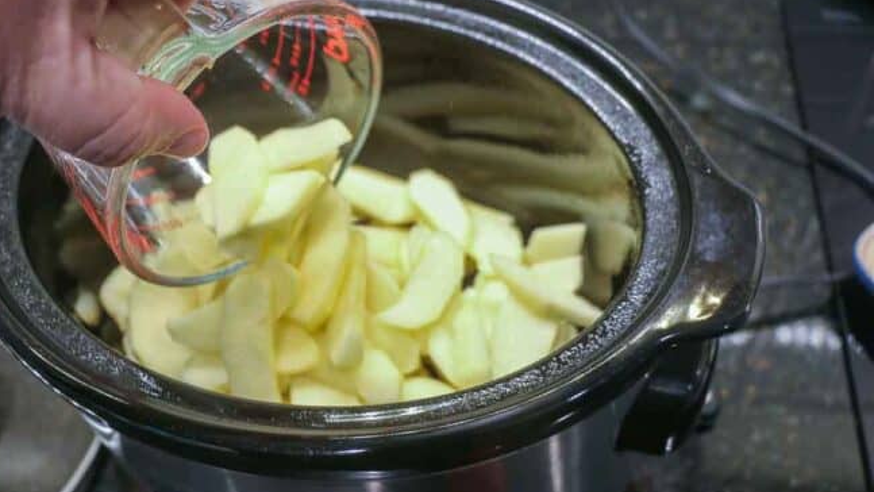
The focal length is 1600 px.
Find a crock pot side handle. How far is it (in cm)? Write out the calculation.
Position in the image: (715, 262)
Opposite edges: (693, 338), (734, 183)
Size in the image = √((734 - 693)² + (338 - 183)²) = 160 px
Physical size ≈ 5.8 cm
Depth = focal length × physical size / size in the image = 1600 × 5.8 / 160 = 58.0 cm
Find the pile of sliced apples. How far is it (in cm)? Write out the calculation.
Position in the image: (349, 283)
Opposite edges: (81, 295), (624, 254)
Size in the image = √((624 - 81)² + (295 - 254)²) = 545 px
Physical size ≈ 22.5 cm
Depth = focal length × physical size / size in the image = 1600 × 22.5 / 545 = 66.1 cm
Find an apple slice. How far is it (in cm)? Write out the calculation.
Position in the image: (322, 260)
Opposite edges: (310, 330), (335, 191)
Size in the image = √((335 - 310)² + (330 - 191)²) = 141 px
Physical size ≈ 5.8 cm
Depth = focal length × physical size / size in the image = 1600 × 5.8 / 141 = 65.8 cm
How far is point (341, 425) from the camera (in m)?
0.553
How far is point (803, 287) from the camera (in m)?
0.803
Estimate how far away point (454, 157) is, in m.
0.744
